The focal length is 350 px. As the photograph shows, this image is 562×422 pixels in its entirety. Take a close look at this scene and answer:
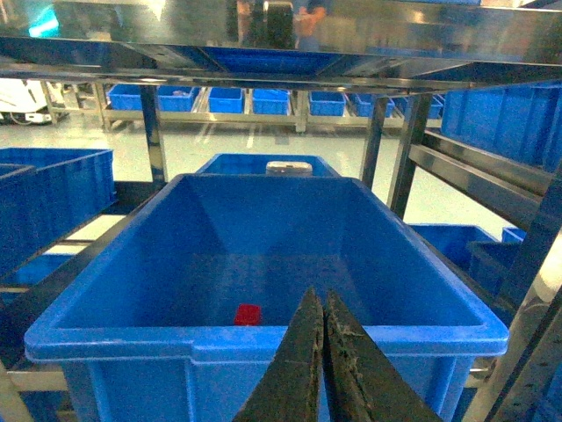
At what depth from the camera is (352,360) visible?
72 mm

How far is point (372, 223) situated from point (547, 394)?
444 mm

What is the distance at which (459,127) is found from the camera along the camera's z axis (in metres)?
1.048

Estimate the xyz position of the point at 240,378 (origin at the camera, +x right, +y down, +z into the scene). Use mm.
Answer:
(-35, 114, 250)

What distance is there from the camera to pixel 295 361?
0.233 ft

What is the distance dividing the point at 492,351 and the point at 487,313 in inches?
1.46

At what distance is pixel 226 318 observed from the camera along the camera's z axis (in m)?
0.541

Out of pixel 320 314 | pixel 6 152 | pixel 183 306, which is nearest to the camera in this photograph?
pixel 320 314

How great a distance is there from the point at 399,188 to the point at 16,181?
961 millimetres

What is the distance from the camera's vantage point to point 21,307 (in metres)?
0.464

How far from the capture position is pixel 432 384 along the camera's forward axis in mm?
281

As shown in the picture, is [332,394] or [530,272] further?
[530,272]

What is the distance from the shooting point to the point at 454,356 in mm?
257

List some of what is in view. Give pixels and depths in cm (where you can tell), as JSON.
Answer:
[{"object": "shelf", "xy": [263, 54]}, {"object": "small red block", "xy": [248, 315], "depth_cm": 49.0}]

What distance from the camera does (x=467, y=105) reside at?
101.0cm

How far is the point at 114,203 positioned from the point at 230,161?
0.389 metres

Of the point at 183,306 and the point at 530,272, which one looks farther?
the point at 183,306

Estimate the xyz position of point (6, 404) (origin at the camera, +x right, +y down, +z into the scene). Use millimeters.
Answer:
(-363, 241, 452)
